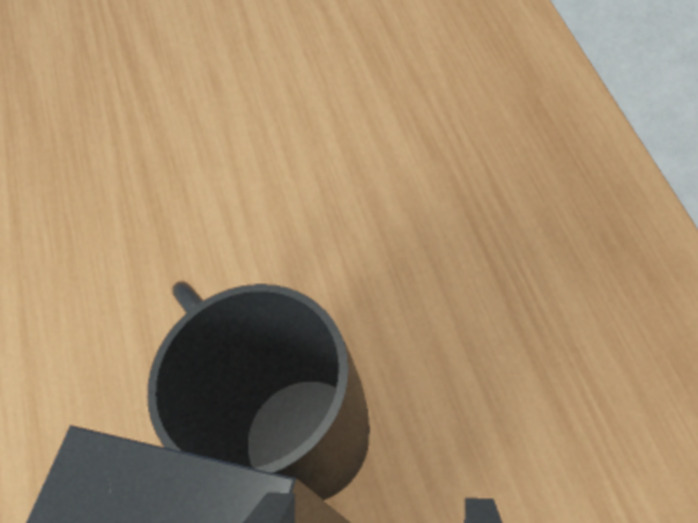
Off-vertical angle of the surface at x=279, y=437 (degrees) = 90
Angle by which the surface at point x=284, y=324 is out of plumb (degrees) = 2
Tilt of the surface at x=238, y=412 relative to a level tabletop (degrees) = 83
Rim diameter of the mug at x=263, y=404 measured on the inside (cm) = 8.1
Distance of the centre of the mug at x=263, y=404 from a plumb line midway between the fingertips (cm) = 11.9
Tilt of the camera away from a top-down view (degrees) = 29
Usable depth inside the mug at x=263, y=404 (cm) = 11.2
